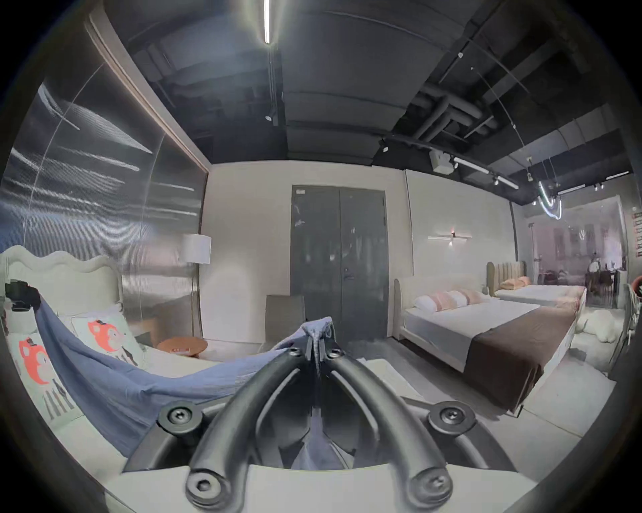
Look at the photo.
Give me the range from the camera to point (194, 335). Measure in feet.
approximately 7.0 feet
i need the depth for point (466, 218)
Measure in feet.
approximately 9.7 feet
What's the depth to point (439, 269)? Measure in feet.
approximately 9.3 feet
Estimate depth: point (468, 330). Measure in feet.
approximately 4.3 feet
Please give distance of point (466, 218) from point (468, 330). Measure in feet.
approximately 8.7 feet
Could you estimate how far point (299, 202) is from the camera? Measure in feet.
approximately 8.8 feet
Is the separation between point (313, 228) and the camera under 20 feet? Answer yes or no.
yes
